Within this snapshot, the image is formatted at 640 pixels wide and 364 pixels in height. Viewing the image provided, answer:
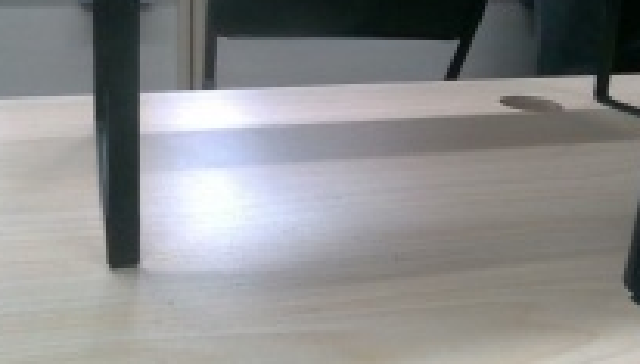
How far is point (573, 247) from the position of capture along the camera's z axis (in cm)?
36.8

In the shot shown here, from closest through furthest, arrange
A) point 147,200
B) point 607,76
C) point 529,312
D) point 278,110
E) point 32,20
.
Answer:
point 529,312, point 147,200, point 278,110, point 607,76, point 32,20

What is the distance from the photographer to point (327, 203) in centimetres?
39.9

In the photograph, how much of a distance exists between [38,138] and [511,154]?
341mm

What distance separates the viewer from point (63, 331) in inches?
10.29

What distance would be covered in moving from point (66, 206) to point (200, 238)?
8.3 cm

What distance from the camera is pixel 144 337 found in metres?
0.263

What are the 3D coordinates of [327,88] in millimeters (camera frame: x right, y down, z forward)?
(6, -91, 655)

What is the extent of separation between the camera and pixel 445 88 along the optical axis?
2.233ft

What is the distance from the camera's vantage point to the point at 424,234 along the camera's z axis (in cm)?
36.7

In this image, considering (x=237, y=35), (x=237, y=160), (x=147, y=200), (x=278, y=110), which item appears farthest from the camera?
(x=237, y=35)

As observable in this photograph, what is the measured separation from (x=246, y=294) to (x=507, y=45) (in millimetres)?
1744

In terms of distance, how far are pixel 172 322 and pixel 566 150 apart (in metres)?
0.351

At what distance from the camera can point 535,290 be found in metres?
0.321

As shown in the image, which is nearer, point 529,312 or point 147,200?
point 529,312

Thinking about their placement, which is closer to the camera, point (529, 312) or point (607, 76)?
point (529, 312)

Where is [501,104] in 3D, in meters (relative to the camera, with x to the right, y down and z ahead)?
(0.164, -0.073, 0.639)

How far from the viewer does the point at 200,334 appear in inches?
10.54

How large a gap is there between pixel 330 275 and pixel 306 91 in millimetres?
347

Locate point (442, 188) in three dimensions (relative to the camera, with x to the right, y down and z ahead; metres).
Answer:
(0.074, 0.003, 0.432)

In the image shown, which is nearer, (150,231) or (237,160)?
(150,231)

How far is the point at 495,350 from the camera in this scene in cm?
27.6

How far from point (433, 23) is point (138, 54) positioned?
0.975 meters
